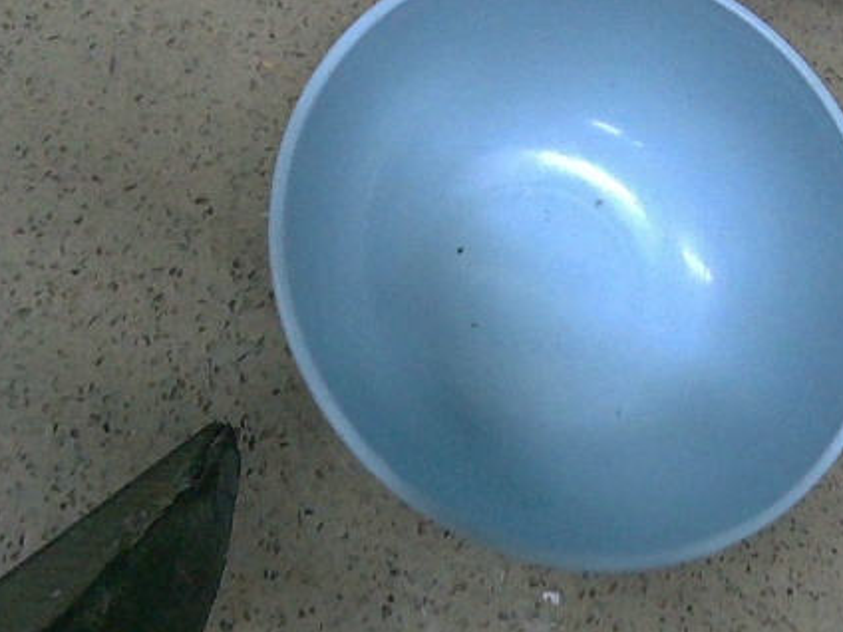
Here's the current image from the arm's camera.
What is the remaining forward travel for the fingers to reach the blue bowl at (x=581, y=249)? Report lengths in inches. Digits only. 4.7
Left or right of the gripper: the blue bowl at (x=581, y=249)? right
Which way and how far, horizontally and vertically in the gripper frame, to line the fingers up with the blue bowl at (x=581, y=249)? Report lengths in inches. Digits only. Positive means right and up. 0.6, -1.1
